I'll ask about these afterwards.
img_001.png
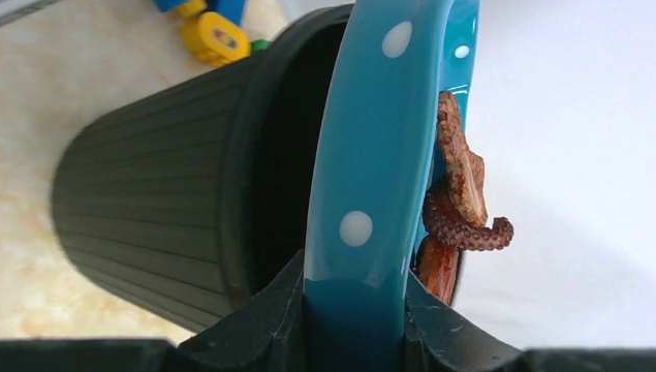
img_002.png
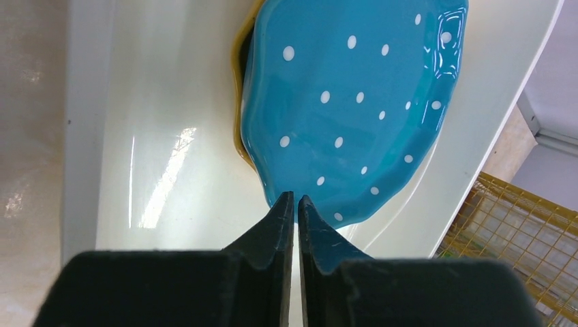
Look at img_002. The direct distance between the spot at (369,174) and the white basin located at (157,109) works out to 157mm.
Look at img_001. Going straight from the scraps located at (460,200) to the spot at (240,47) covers 365mm.
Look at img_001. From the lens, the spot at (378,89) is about 99mm away.
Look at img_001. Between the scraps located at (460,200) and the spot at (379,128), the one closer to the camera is the spot at (379,128).
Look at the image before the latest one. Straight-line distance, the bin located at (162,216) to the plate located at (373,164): 169mm.
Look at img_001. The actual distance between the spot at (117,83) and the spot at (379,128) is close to 390mm.
